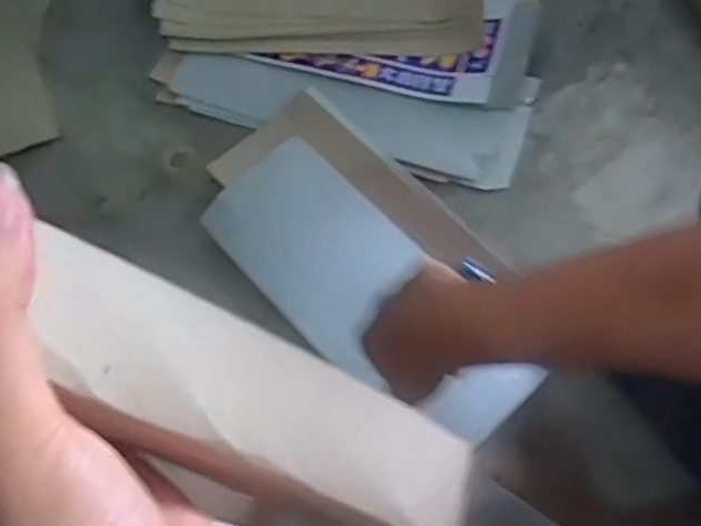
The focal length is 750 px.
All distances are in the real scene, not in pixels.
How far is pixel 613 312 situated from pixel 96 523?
0.25 metres

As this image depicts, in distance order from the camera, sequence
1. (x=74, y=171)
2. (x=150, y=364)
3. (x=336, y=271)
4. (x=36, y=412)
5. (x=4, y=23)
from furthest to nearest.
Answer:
1. (x=4, y=23)
2. (x=74, y=171)
3. (x=336, y=271)
4. (x=150, y=364)
5. (x=36, y=412)

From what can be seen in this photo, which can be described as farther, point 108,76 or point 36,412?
point 108,76

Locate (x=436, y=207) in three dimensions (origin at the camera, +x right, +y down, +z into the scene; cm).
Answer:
(9.2, -6.0, 80.7)

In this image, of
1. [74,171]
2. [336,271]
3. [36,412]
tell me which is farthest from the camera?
[74,171]

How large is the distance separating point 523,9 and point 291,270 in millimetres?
404

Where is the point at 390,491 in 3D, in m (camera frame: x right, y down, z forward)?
(0.013, 0.072, 0.240)

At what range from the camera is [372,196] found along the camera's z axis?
824 mm

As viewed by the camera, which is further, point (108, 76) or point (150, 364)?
point (108, 76)

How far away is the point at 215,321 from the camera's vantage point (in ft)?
0.68

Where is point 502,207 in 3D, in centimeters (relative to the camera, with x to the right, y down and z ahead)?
(16.4, -6.0, 81.3)

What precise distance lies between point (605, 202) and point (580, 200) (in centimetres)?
2.7

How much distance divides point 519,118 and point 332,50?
0.767 ft

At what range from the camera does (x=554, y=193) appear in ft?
2.73

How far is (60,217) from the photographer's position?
822 mm

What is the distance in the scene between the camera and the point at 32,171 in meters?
0.85

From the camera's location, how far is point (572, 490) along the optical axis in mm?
725

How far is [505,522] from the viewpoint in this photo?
26.74 inches

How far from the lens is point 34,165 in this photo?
0.86m

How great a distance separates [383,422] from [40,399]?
0.360 feet

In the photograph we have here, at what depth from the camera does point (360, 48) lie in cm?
89.5

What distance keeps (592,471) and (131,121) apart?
0.64 metres

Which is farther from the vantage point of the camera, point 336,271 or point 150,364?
point 336,271
